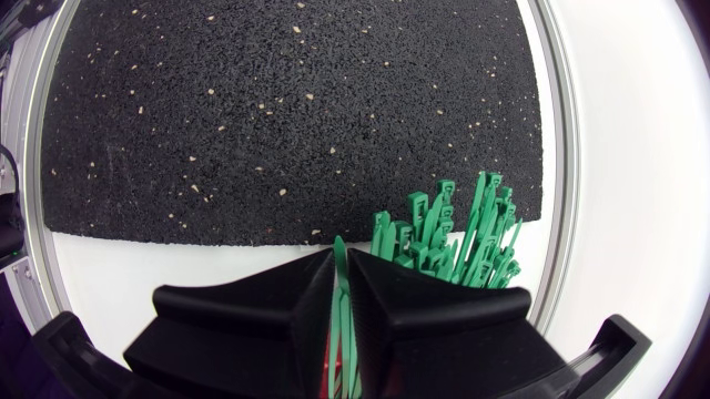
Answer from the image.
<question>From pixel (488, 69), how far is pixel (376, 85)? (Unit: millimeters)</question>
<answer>Approximately 150 millimeters.</answer>
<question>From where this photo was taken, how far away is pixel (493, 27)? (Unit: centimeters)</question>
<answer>Close to 23.0 centimeters.</answer>
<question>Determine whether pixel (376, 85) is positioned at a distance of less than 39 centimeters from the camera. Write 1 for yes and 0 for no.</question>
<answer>1</answer>
